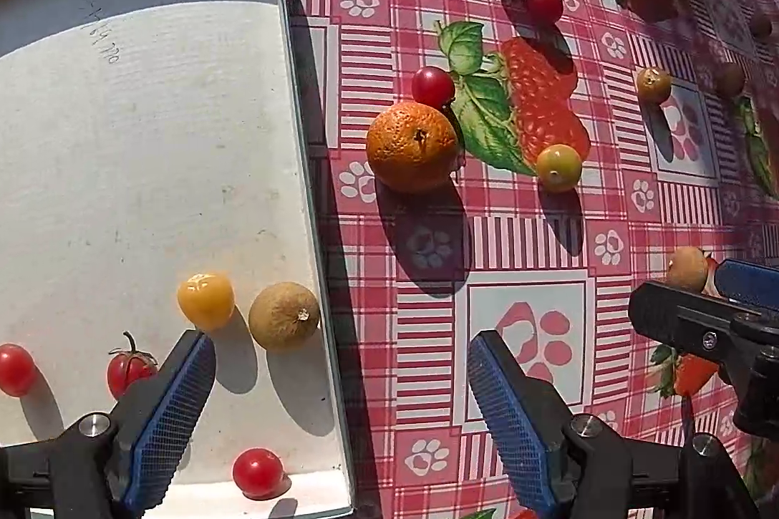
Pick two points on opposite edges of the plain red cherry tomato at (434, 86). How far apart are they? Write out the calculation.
Physical size ≈ 1.9 cm
Endpoints: (412, 79), (454, 93)
Apparent size = √((454 - 412)² + (93 - 79)²) = 44 px
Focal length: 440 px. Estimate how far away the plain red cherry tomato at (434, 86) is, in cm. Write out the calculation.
Distance from the camera = focal length · physical size / apparent size = 440 · 1.9 / 44 = 19.0 cm
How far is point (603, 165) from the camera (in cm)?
20.0
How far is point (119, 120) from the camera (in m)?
0.177
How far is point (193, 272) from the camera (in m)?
0.172
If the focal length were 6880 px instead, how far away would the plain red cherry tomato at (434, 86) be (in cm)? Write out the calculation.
Distance from the camera = focal length · physical size / apparent size = 6880 · 1.9 / 44 = 297.1 cm
